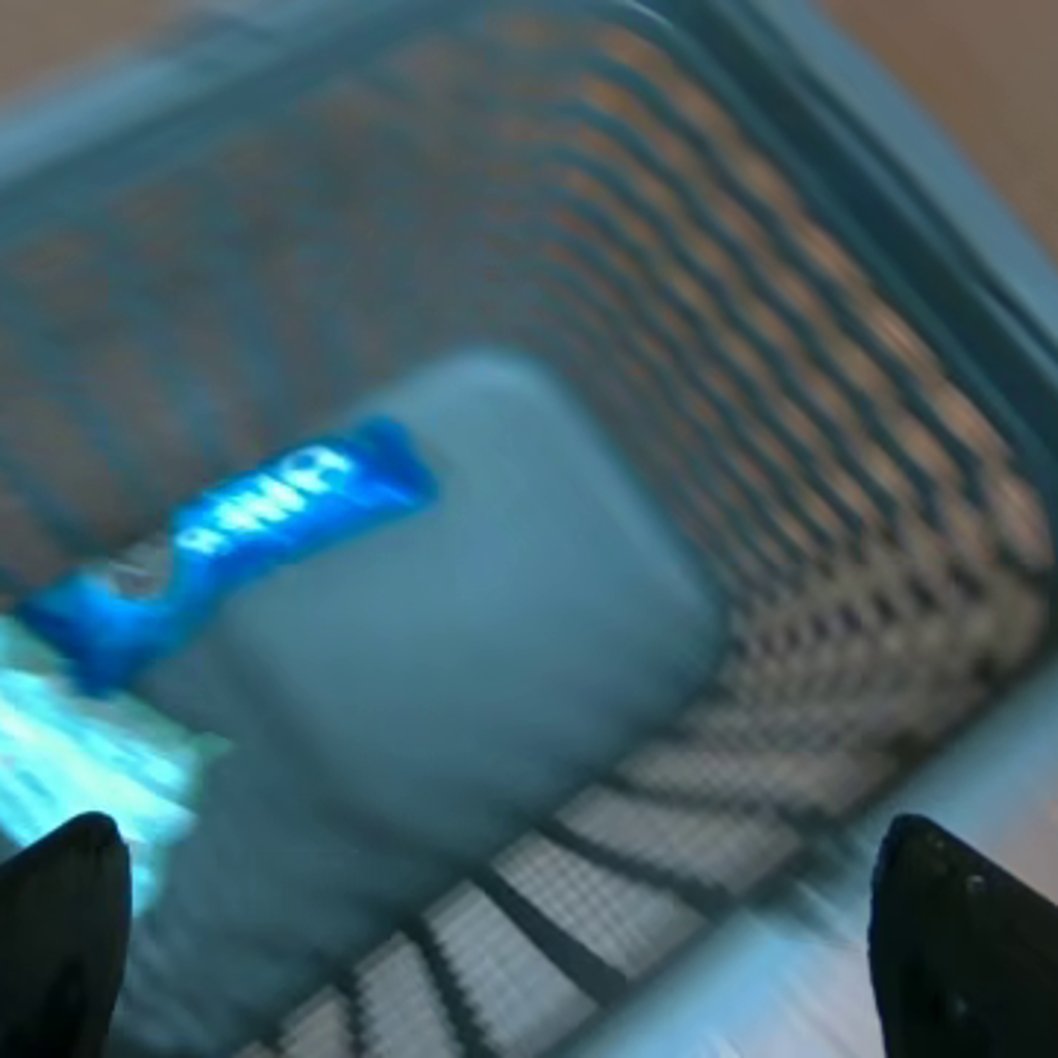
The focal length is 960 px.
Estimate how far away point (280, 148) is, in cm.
30.9
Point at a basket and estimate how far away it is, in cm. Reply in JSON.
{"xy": [794, 589], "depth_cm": 43.0}
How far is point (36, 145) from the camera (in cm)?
26.5
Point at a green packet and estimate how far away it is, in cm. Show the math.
Pixel: (51, 753)
Opposite edges: (14, 842), (96, 700)
Span in pixels = sqrt((96 - 14)^2 + (842 - 700)^2) = 164 px
Actual span ≈ 6.8 cm
Distance from the camera = focal length * actual span / span in pixels = 960 * 6.8 / 164 = 39.8 cm
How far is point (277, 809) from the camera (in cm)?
44.9
